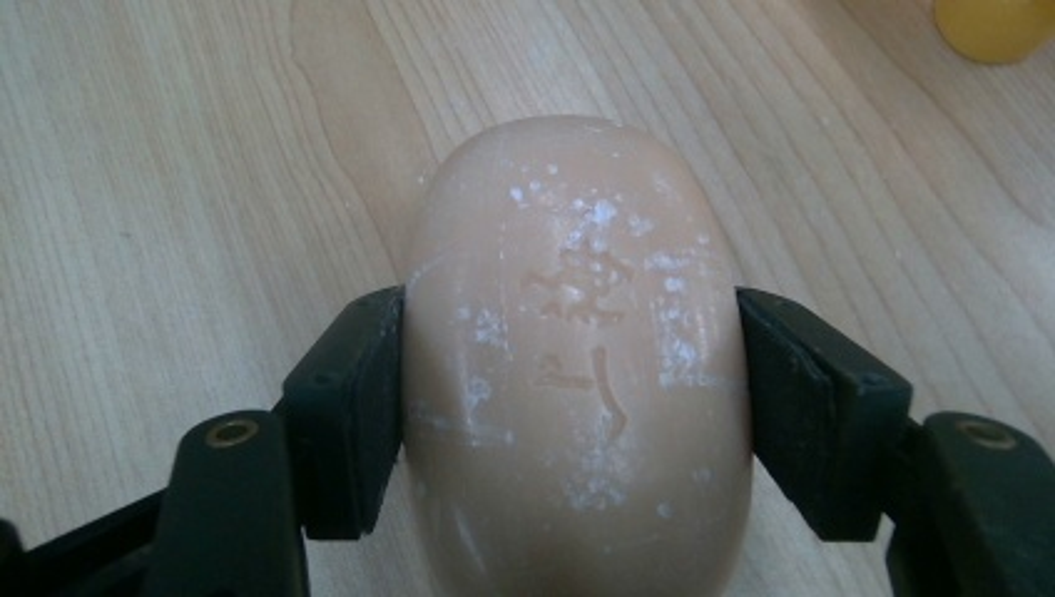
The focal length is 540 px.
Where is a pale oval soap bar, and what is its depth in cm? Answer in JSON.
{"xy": [576, 429], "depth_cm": 6.8}
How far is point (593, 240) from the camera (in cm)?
7.6
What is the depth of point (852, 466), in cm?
6.6
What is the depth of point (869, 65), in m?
0.135
